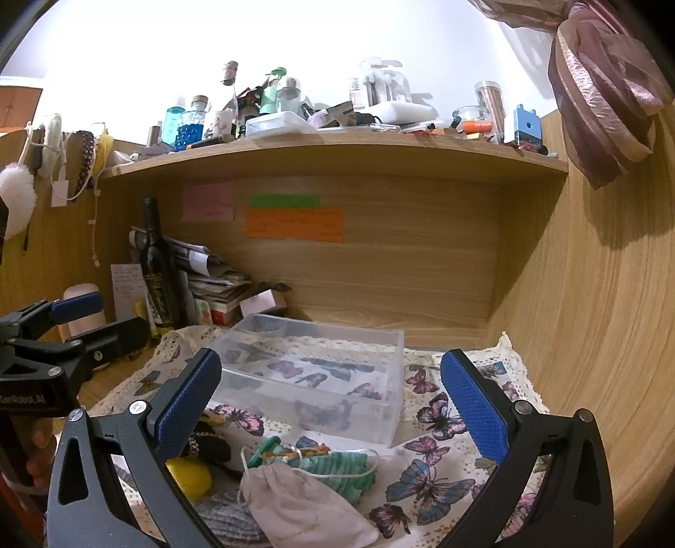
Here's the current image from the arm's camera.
Q: Checking: how far is the spot at column 247, row 163 from my camera right now?
A: 353 mm.
Q: depth from camera for the spot at column 329, row 387
A: 363 mm.
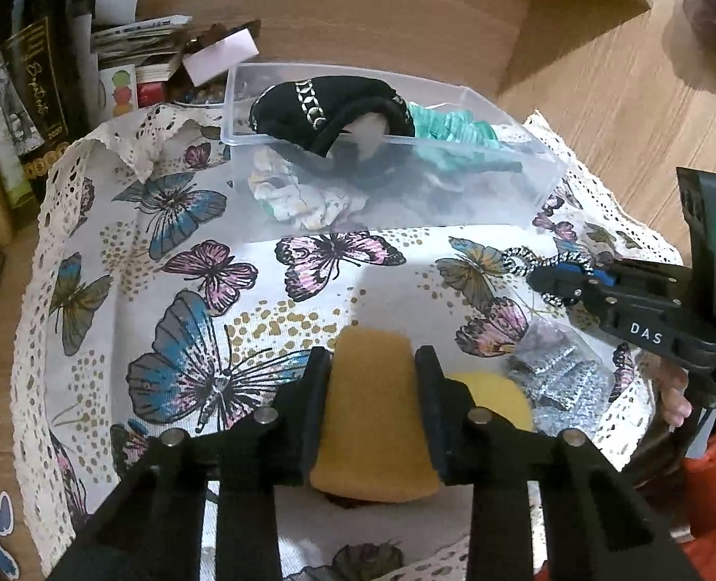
Q: Checking: how far is the spot at column 447, row 534 from my camera right now?
A: 96 mm.
Q: depth from camera for the spot at column 630, row 394
A: 141 mm.
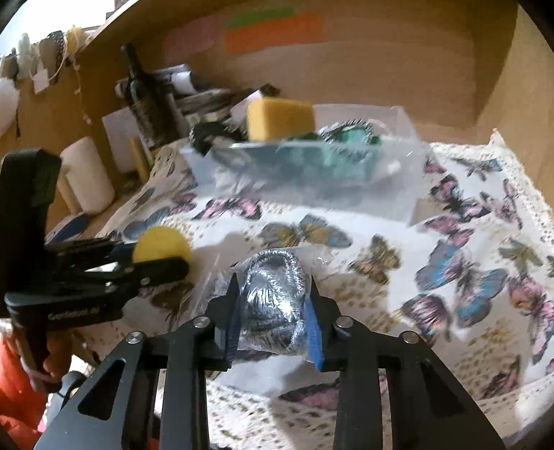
Q: Checking: how far is the spot at column 215, row 274 from my camera right now?
A: 175 mm.
Q: depth from camera for the spot at column 203, row 233
A: 218 mm.
